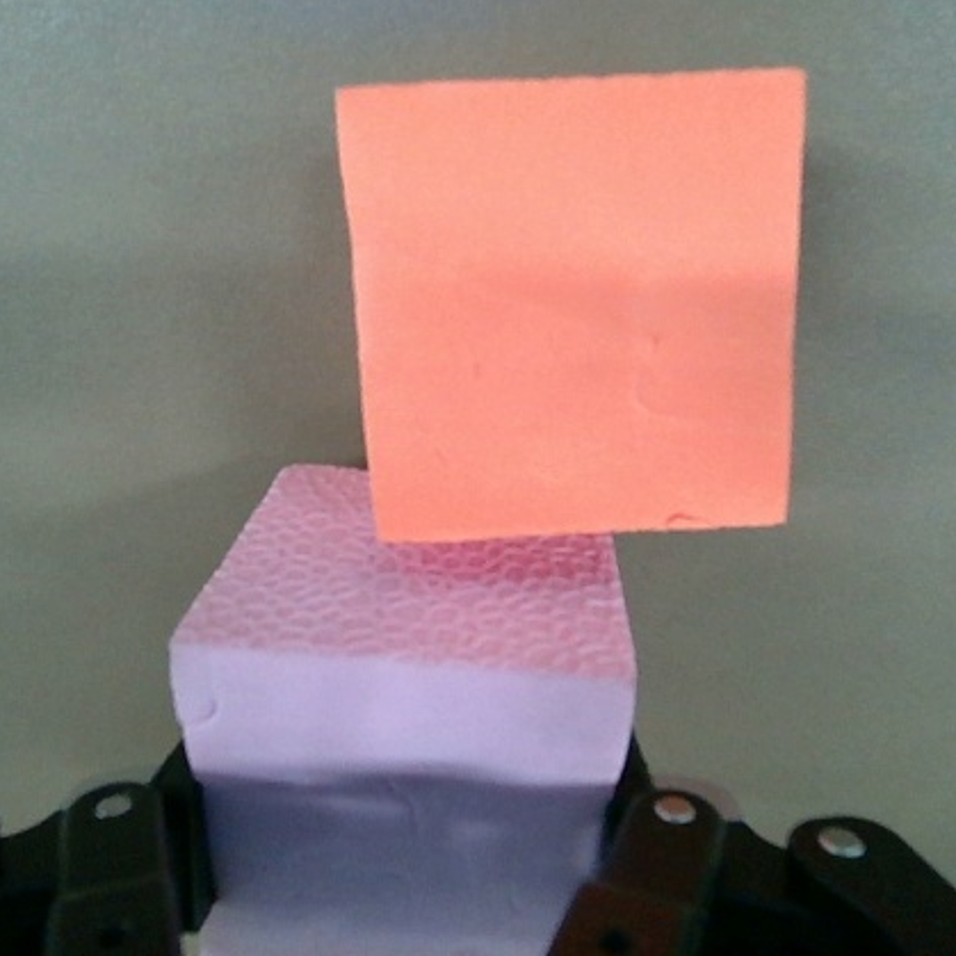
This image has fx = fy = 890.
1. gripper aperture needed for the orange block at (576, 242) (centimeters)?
roughly 6 centimeters
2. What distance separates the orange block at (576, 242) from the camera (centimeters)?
roughly 11 centimeters
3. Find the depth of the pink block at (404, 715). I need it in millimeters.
roughly 109 millimeters
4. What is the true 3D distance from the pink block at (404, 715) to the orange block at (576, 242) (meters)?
roughly 0.06 meters
